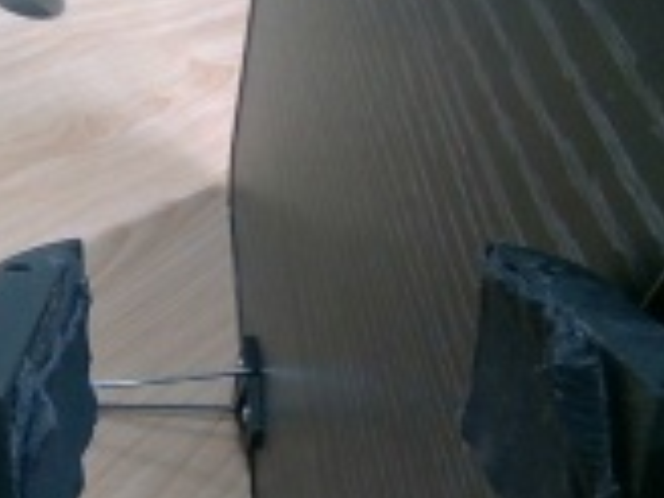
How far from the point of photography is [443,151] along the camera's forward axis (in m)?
0.180

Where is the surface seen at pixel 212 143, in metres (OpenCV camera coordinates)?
(-0.066, -0.057, 0.476)

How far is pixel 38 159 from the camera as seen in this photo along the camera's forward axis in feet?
1.315

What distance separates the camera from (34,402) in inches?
3.18

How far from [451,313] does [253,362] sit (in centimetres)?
18.8

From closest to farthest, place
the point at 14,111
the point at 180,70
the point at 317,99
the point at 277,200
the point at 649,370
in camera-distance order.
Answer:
the point at 649,370 → the point at 317,99 → the point at 277,200 → the point at 14,111 → the point at 180,70

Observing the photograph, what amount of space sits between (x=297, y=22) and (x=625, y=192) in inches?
9.49

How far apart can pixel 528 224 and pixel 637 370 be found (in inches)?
2.14

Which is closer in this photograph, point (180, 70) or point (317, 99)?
point (317, 99)

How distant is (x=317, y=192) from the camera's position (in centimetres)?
27.5

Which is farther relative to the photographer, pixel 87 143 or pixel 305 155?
pixel 87 143

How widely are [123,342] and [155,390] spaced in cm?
2.6

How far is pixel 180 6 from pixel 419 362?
43.1 centimetres

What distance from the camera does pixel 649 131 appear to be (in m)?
0.097

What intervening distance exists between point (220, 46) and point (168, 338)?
244mm

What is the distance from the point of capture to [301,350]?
0.281m

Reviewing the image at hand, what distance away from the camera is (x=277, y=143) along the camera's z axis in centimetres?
34.1

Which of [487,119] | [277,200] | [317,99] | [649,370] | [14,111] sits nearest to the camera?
[649,370]

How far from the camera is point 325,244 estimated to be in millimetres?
263

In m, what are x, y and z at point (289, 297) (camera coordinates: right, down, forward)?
(-0.015, 0.017, 0.300)

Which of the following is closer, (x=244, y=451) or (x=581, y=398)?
(x=581, y=398)

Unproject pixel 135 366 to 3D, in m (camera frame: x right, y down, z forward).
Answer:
(-0.080, 0.048, 0.348)

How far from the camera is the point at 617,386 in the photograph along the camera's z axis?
0.266 feet
